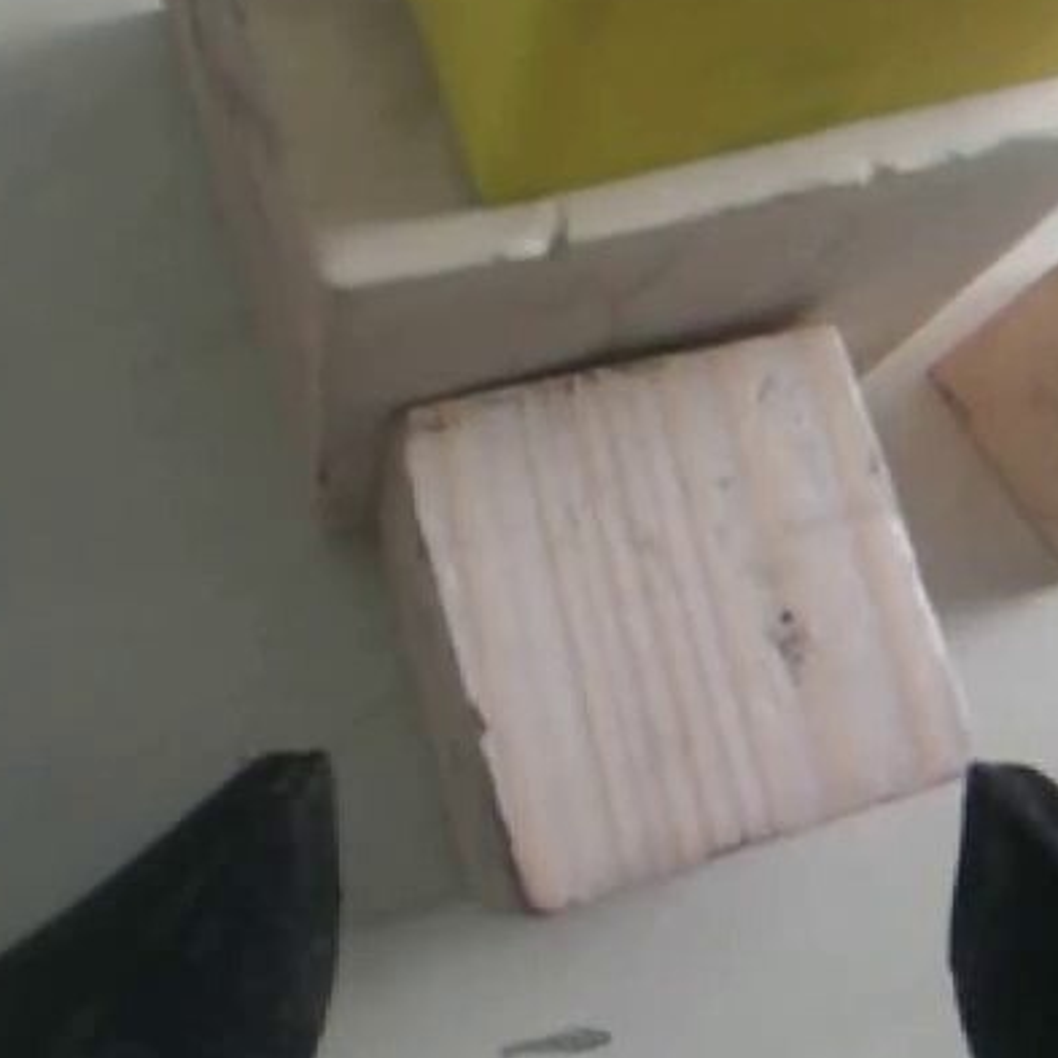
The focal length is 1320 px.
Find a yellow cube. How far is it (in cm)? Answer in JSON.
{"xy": [604, 49], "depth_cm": 9.0}
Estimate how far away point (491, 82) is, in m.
0.09
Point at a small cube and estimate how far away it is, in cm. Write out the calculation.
Pixel: (674, 636)
Endpoints: (601, 370), (729, 848)
Apparent size = sqrt((729 - 601)^2 + (848 - 370)^2) = 495 px
Actual size: about 4.9 cm
Depth = focal length * actual size / apparent size = 1320 * 4.9 / 495 = 13.1 cm
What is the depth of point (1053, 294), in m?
0.17
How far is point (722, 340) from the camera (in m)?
0.14
